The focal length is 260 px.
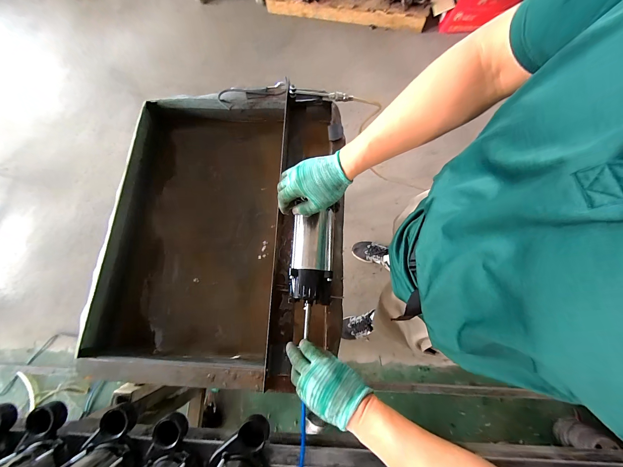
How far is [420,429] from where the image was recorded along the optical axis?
0.358 meters

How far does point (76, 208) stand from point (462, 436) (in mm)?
2333

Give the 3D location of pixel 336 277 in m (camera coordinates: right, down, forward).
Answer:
(0.057, 0.100, 0.598)

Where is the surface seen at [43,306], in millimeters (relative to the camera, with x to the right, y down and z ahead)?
(-1430, 391, 1405)

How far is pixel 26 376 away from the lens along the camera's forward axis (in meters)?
1.255

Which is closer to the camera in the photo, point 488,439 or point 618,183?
point 618,183

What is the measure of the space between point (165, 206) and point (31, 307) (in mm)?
1283

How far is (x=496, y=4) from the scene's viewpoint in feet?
5.036

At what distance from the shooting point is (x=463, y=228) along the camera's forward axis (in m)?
0.311

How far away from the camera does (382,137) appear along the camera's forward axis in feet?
1.321

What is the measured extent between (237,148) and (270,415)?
119.6 centimetres

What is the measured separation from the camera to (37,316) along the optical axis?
1.390m

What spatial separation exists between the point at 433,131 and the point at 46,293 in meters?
1.974

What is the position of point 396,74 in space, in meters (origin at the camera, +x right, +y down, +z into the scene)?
(0.580, -1.090, 1.805)

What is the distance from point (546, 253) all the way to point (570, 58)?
154mm

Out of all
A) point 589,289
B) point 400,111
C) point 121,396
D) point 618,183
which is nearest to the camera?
point 618,183

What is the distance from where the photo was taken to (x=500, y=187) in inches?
10.20

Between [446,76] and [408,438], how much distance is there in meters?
0.479

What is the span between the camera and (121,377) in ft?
1.859

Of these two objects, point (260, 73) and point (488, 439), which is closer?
point (488, 439)

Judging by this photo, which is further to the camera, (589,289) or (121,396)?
(121,396)

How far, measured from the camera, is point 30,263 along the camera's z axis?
1437 millimetres

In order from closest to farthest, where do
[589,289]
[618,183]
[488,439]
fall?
[618,183]
[589,289]
[488,439]
